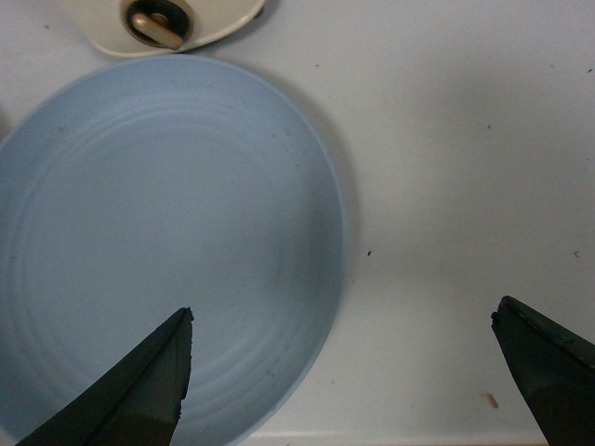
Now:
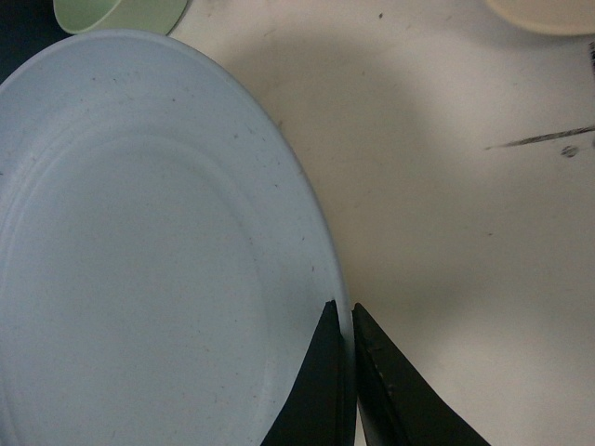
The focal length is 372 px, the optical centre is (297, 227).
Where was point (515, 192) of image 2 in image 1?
[97, 145]
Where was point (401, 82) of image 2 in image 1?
[52, 71]
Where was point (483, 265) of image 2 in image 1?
[72, 186]
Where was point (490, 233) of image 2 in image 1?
[79, 168]
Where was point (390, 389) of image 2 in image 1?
on the gripper
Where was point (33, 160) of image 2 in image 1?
out of view
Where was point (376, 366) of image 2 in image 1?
on the gripper
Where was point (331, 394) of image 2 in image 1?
on the gripper
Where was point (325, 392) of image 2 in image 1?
on the gripper
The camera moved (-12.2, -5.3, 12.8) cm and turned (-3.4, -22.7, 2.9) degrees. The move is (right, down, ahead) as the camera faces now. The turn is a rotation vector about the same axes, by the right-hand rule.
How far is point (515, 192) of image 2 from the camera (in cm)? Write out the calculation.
Same point in image 1: (97, 145)
Lens distortion: small
With the camera's turn undone = (97, 145) rotated by (3.4, 22.7, -2.9) degrees = (256, 138)
Disparity in x = 256 − 515 = -259 px
Pixels from centre = 256 − 297 = -41 px
Depth = (focal length × move right − pixels from centre × move ahead) / disparity = (372 × (-12.2) − (-41) × 12.8) / (-259) = (-4538.4 − (-524.8)) / (-259) = -4013.6 / (-259) = 15.5 cm
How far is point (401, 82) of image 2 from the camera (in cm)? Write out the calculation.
Same point in image 1: (52, 71)
Lens distortion: small
With the camera's turn undone = (52, 71) rotated by (3.4, 22.7, -2.9) degrees = (217, 79)
Disparity in x = 217 − 401 = -184 px
Pixels from centre = 217 − 297 = -80 px
Depth = (focal length × move right − pixels from centre × move ahead) / disparity = (372 × (-12.2) − (-80) × 12.8) / (-184) = (-4538.4 − (-1024)) / (-184) = -3514.4 / (-184) = 19.1 cm
